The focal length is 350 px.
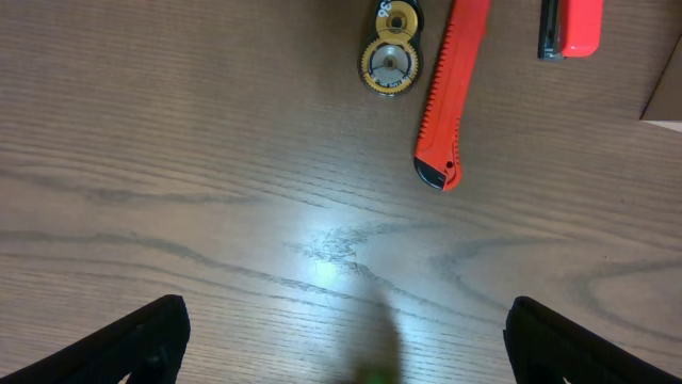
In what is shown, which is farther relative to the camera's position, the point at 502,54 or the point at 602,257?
the point at 602,257

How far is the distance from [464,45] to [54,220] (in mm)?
369

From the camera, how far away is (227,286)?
30.6 cm

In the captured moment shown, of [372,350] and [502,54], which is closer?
[502,54]

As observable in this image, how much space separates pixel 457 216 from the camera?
0.916 feet

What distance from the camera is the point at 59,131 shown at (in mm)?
286

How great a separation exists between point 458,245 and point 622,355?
22.7 cm

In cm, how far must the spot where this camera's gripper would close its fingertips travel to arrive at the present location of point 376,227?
19.3

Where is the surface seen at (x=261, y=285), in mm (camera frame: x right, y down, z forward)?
(-71, 81, 303)

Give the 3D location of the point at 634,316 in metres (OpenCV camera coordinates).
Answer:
(0.245, 0.104, 0.287)

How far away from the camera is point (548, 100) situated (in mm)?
256

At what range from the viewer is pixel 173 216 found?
29.5 cm

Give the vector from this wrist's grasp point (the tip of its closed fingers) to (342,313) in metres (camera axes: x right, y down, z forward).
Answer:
(0.001, 0.072, 0.209)

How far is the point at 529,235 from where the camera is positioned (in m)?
0.279

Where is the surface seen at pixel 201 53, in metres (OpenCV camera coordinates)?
(-0.109, -0.107, 0.265)

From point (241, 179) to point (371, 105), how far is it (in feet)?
0.396

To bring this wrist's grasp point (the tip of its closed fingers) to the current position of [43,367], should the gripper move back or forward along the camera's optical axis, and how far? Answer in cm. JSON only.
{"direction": "back", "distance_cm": 3.7}

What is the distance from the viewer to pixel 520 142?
264 millimetres

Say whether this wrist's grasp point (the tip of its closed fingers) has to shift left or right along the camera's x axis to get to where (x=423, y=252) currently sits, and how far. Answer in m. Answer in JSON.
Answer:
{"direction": "right", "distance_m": 0.068}

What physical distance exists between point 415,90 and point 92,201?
0.287 meters

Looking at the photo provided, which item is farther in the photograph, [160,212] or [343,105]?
[160,212]

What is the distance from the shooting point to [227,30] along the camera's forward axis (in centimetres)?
26.1

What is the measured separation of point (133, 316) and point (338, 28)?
236 mm

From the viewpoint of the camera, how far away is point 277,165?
0.280 m

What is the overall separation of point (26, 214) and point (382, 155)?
31.8 cm
